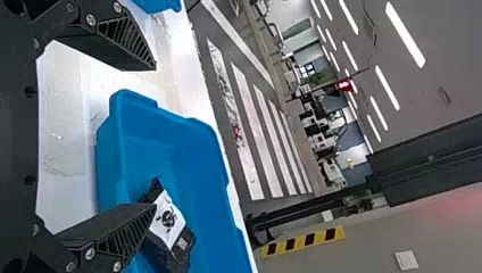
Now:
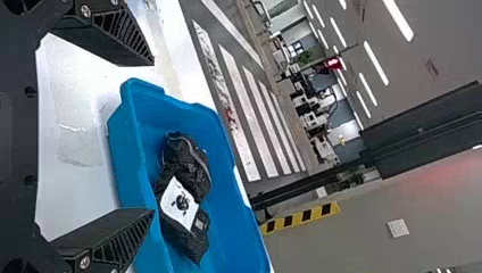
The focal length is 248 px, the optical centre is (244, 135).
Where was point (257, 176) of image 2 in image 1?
[261, 196]
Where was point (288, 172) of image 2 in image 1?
[293, 193]
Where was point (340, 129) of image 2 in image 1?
[349, 152]
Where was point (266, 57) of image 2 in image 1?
[277, 77]
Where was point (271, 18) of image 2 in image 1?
[284, 40]
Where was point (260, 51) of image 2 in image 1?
[272, 71]
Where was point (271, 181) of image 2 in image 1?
[275, 201]
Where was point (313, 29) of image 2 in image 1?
[325, 51]
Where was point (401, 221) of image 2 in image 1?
[410, 252]
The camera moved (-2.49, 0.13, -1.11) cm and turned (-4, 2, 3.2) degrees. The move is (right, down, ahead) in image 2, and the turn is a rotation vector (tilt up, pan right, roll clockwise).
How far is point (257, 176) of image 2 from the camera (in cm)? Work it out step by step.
Match in image 1: (261, 196)
Lens distortion: small
Corrected for the turn = (261, 196) rotated by (4, -2, -3.2) degrees = (255, 177)
Disparity in x = 255 - 257 = -2 px, too small to triangulate
Depth by eye ≈ 303.5 cm
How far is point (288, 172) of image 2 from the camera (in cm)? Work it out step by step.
Match in image 1: (293, 193)
Lens distortion: small
Corrected for the turn = (293, 193) rotated by (4, -2, -3.2) degrees = (286, 172)
Disparity in x = 286 - 288 = -2 px, too small to triangulate
Depth by eye ≈ 457.8 cm
